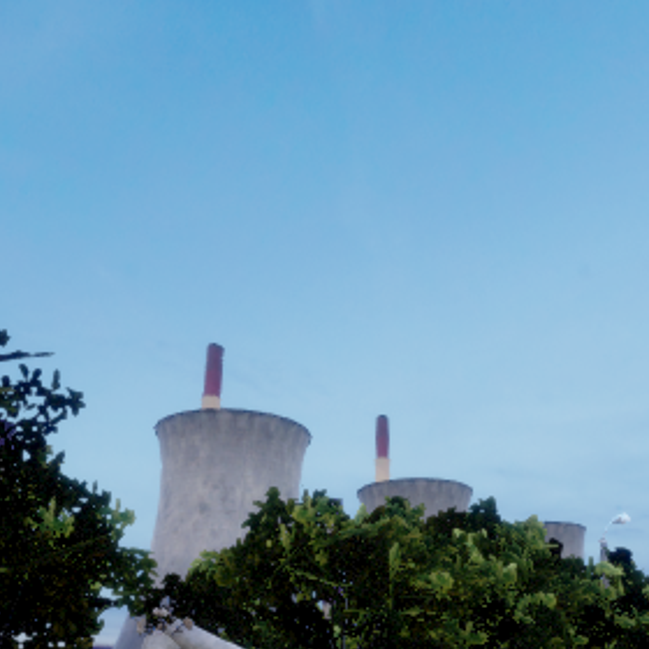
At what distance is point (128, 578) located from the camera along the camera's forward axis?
13679mm

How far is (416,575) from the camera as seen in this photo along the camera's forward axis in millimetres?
12637

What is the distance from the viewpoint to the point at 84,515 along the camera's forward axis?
14268 millimetres

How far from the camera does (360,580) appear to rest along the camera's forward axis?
12.5 m

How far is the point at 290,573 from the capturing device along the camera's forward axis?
1389 centimetres

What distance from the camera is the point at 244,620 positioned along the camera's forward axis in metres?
14.0

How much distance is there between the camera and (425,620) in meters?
12.8

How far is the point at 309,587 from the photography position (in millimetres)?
14012
